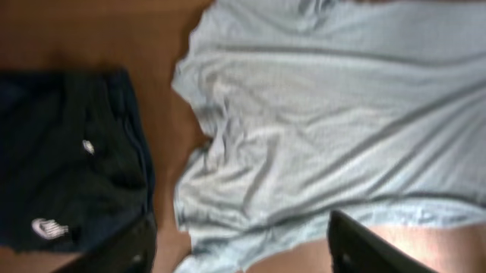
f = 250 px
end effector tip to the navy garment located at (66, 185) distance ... 30 centimetres
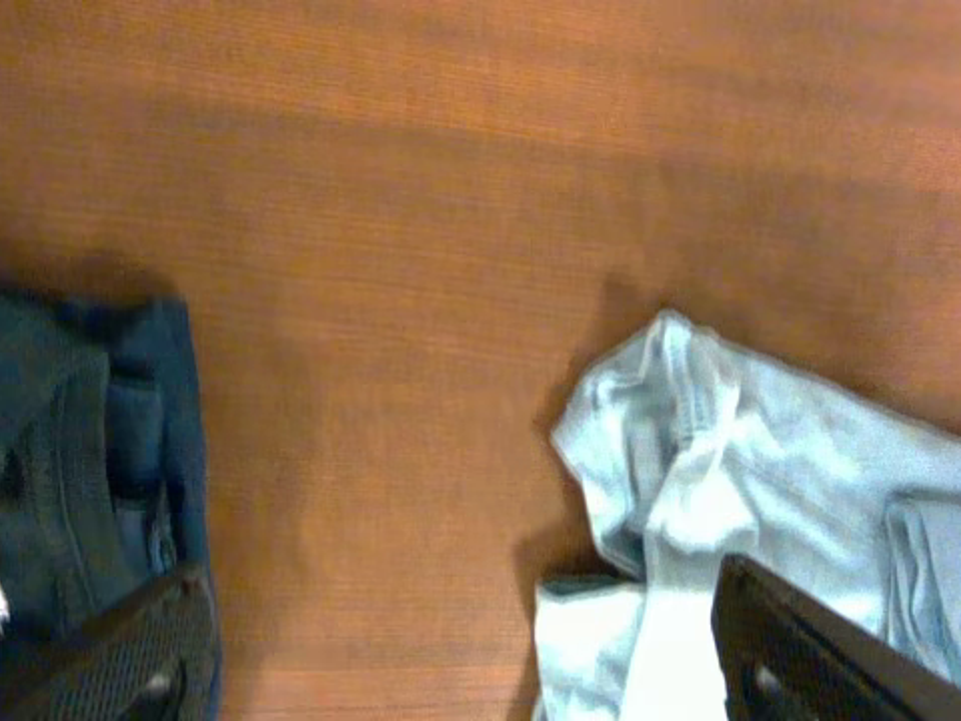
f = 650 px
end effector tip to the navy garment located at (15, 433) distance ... 18 centimetres
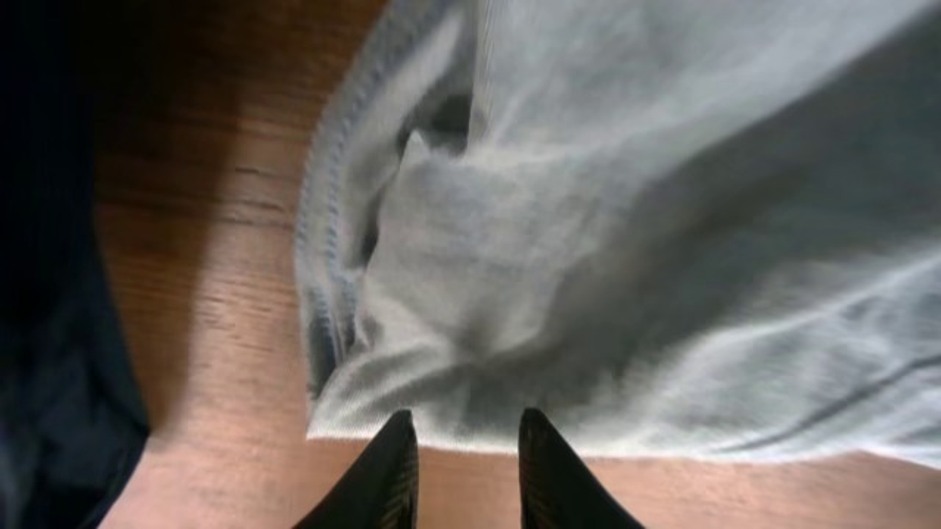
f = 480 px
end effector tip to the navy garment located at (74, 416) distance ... 8 centimetres
